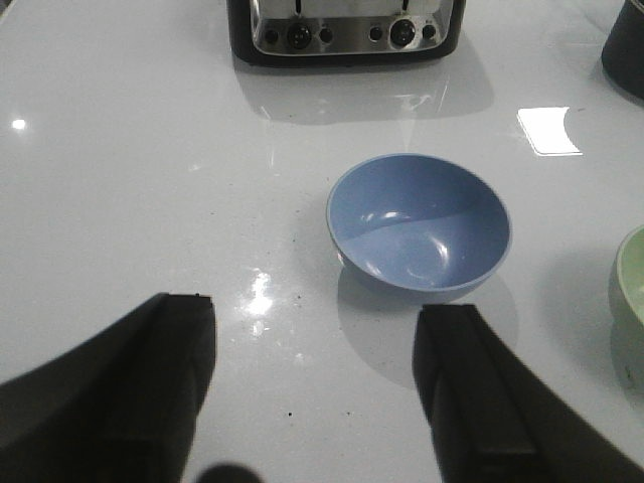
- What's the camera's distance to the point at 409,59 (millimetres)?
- 569 mm
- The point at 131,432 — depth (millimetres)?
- 75 mm
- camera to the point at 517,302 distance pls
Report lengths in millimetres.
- 382 mm
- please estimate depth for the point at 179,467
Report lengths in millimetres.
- 86 mm
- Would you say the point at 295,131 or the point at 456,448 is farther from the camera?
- The point at 295,131
